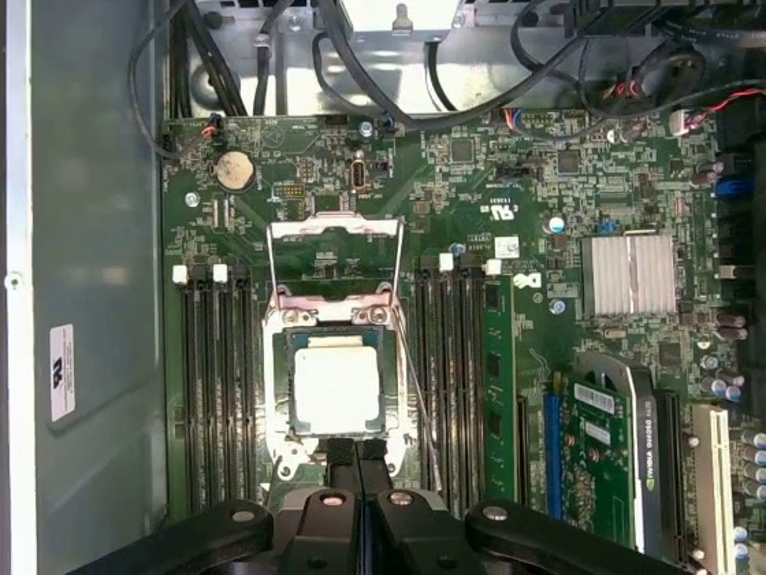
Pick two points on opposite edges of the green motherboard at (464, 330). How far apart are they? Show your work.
Real span ~ 29.6 cm
Endpoints: (164, 330), (714, 330)
Span in the image = 714 - 164 = 550 px
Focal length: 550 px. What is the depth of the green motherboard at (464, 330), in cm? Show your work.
Distance = focal length * real span / span in the image = 550 * 29.6 / 550 = 29.6 cm
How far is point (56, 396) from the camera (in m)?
0.175
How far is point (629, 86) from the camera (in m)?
0.282
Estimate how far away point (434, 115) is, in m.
0.296
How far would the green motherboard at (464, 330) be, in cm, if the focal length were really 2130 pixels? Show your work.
Distance = focal length * real span / span in the image = 2130 * 29.6 / 550 = 114.6 cm
